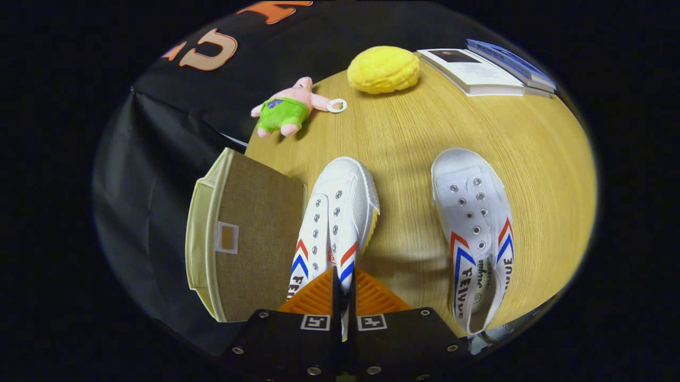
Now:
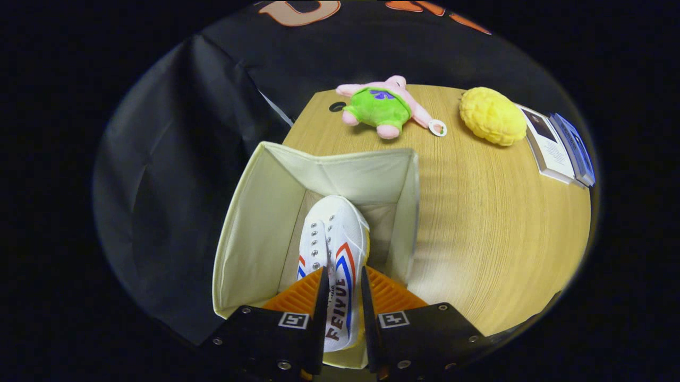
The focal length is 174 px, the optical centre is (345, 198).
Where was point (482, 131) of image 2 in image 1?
[366, 87]
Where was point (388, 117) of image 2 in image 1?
[284, 118]
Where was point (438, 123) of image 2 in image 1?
[336, 102]
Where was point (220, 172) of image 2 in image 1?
hidden
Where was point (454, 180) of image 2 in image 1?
[354, 143]
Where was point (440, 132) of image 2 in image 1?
[339, 108]
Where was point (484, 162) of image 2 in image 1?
[385, 113]
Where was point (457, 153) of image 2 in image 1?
[355, 118]
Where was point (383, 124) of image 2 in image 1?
[282, 125]
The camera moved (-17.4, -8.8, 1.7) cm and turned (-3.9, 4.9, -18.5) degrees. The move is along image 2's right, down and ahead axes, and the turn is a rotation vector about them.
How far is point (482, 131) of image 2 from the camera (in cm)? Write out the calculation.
Same point in image 1: (366, 87)
Lens distortion: too large to triangulate
Depth by eye ≈ 24.0 cm
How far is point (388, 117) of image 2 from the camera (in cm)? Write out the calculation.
Same point in image 1: (284, 118)
Lens distortion: too large to triangulate
Depth by eye ≈ 29.4 cm
